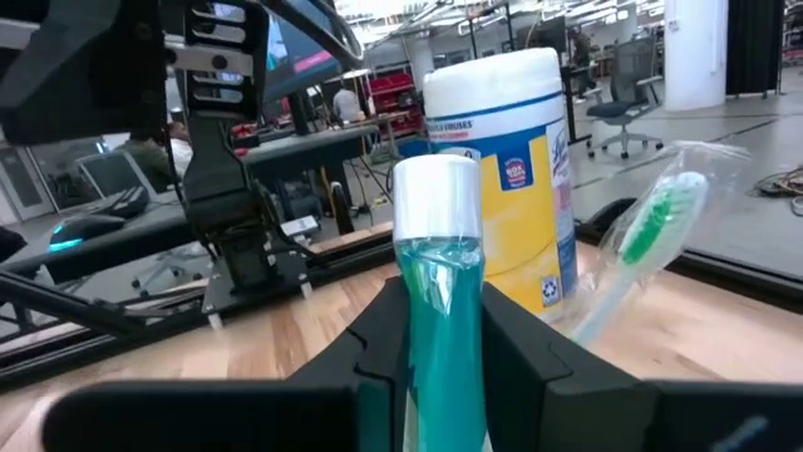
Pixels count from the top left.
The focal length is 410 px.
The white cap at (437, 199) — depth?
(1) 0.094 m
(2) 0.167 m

1

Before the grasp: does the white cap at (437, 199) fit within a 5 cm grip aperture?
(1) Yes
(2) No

1

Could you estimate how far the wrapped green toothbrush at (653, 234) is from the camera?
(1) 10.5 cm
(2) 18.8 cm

1

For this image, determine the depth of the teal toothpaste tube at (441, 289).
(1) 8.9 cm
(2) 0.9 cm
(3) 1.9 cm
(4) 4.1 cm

1

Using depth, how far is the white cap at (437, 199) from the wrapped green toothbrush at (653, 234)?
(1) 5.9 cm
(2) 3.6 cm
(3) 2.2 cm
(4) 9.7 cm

1

